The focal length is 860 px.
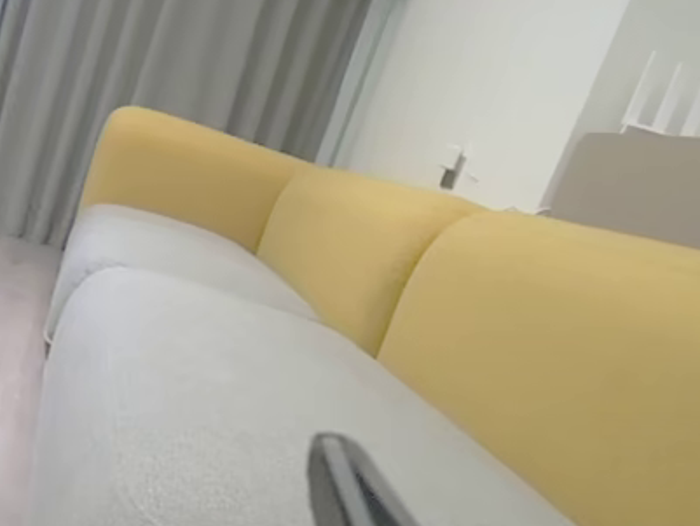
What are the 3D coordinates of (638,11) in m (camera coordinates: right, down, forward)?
(0.566, -0.503, 2.027)

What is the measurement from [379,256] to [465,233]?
25.9 centimetres

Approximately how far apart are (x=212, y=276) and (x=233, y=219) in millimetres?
1119

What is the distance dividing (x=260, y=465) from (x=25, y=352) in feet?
4.667

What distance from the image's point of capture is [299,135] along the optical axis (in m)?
3.818

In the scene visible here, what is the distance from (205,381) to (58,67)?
291.6 centimetres

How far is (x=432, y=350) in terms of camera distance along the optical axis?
1569 millimetres

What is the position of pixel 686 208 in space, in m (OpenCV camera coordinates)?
(0.550, -0.081, 1.640)

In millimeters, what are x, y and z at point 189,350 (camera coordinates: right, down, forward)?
(-186, 100, 995)

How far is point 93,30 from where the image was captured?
348.1 cm

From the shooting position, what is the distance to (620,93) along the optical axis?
6.731 feet

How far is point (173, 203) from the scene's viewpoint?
110.86 inches

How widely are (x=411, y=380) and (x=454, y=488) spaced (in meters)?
0.734

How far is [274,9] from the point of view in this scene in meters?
3.702

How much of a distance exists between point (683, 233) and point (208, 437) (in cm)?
112.3

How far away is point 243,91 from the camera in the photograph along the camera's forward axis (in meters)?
3.712

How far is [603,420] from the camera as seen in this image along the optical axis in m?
1.101

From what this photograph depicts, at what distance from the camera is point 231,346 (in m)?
1.087
